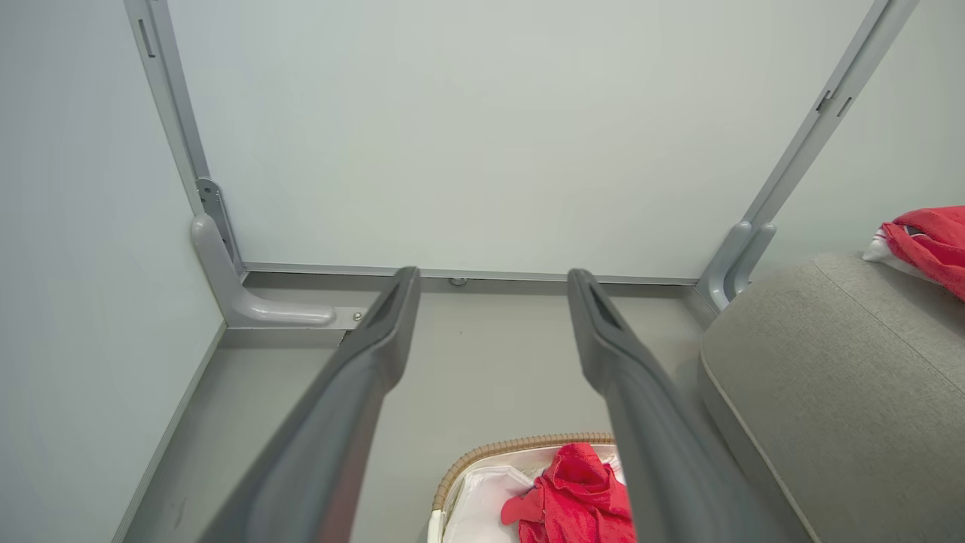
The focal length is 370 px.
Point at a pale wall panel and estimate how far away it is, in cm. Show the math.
Pixel: (483, 135)
Edge pixels: (202, 138), (791, 138)
Size in the image = 791 - 202 = 589 px
Real size ≈ 95.1 cm
Depth = focal length · real size / size in the image = 370 · 95.1 / 589 = 59.7 cm
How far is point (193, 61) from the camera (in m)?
0.44
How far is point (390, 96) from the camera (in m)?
0.50
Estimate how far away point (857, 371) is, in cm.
37.3
